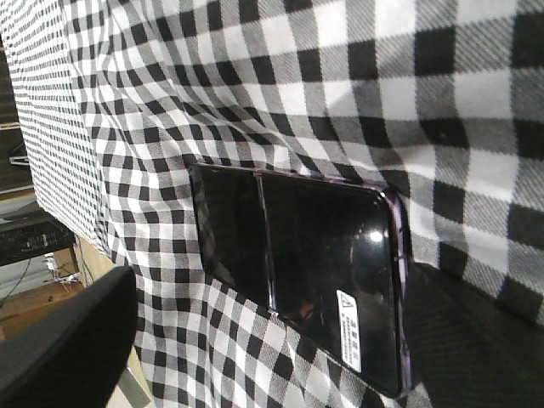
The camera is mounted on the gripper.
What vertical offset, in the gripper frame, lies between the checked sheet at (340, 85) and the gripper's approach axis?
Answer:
Up: 2.2 inches.
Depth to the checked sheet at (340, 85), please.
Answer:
4.5 inches.
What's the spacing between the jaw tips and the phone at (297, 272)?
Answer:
2.3 inches.
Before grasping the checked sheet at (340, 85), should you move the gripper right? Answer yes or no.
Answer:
Yes.
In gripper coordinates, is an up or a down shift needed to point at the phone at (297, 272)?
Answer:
Down.
